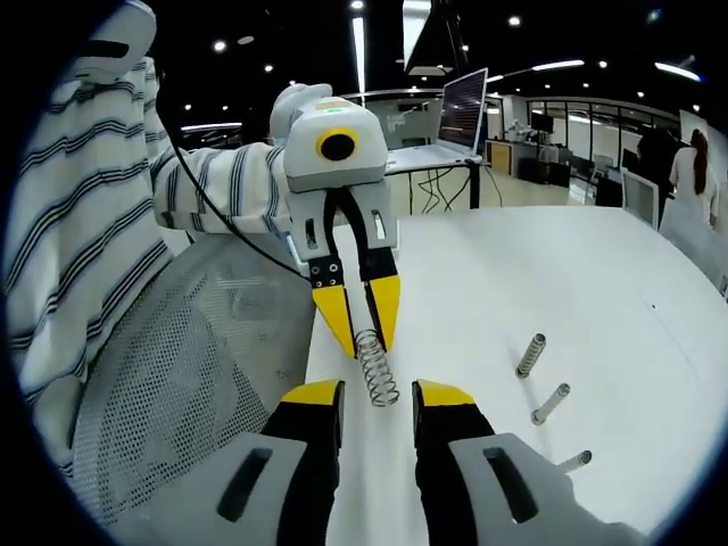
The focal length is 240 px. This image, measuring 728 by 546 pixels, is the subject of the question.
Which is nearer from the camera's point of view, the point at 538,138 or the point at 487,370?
the point at 487,370

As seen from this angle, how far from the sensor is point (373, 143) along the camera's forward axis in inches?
5.78

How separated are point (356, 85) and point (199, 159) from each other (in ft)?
20.48

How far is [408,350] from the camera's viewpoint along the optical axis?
0.27 meters

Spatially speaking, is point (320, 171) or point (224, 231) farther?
point (224, 231)

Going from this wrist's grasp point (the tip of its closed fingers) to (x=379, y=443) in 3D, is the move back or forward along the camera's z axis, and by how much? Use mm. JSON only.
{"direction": "forward", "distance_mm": 55}

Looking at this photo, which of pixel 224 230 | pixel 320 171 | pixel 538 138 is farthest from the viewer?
pixel 538 138

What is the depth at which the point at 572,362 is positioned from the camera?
0.654 feet

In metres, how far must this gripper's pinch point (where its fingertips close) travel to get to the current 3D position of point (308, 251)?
0.10

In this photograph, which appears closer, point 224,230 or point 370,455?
point 370,455

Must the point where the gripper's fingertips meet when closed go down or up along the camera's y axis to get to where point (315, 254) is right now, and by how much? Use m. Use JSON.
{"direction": "up", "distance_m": 0.078}

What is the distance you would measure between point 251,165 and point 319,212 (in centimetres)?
13.9

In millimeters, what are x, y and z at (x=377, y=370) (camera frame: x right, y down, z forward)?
(2, 53, 131)

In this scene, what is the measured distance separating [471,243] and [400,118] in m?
5.87

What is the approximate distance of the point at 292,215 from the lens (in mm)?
171

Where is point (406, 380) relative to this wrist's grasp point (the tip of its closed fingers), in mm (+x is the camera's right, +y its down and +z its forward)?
(30, 45, 109)

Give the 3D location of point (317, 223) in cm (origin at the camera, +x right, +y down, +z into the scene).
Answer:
(-4.1, -4.0, 17.0)

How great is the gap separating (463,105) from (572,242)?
1.493 feet

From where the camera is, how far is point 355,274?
1.359ft

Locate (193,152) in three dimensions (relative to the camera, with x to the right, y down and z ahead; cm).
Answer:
(-23.9, -16.7, 22.1)

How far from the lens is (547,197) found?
2965 millimetres

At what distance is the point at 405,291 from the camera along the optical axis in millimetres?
357

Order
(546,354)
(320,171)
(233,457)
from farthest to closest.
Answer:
(546,354) > (320,171) > (233,457)

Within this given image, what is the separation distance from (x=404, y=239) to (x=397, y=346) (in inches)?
11.17

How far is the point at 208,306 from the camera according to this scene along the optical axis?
22.7 cm

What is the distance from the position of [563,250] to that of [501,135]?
238.37 inches

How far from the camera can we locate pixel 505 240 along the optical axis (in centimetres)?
45.1
